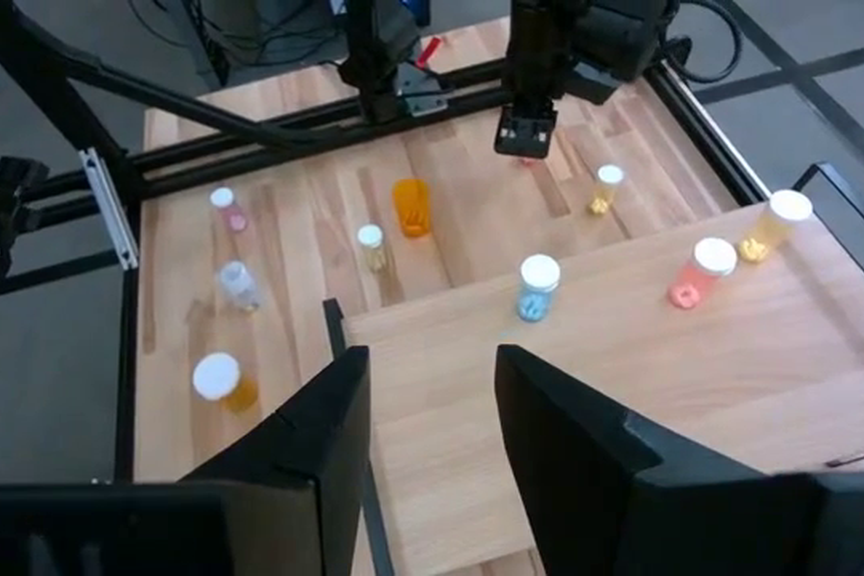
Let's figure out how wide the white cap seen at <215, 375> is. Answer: approximately 1.8 inches
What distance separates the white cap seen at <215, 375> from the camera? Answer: approximately 20.0 inches
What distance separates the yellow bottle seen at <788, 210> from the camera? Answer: approximately 14.2 inches
